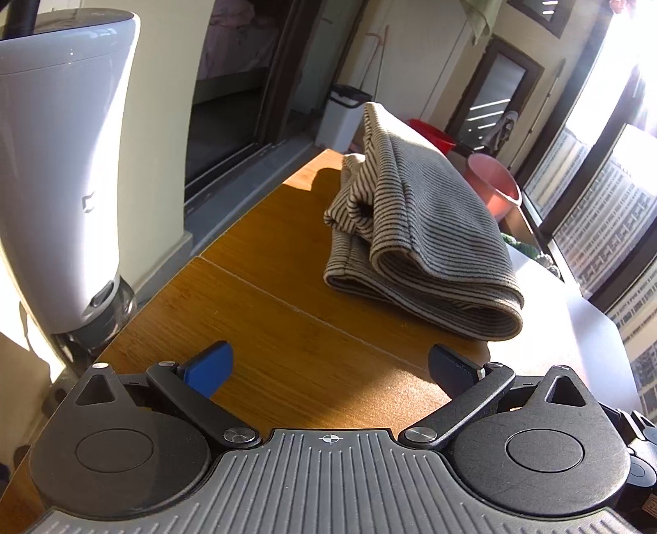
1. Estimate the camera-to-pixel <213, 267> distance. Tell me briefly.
It's 19.2 centimetres away.
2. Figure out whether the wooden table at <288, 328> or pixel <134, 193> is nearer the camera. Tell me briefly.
It's the wooden table at <288, 328>.
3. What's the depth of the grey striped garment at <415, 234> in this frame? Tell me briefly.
17.7 centimetres.
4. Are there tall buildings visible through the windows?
Yes, tall buildings can be seen outside the windows.
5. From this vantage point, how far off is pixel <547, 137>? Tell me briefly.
I'd say 161.0 centimetres.
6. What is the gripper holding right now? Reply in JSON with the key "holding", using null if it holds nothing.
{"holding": null}
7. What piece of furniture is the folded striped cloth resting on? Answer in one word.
Table
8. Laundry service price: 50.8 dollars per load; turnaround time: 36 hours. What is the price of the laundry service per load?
The laundry service costs 50.8 dollars per load.
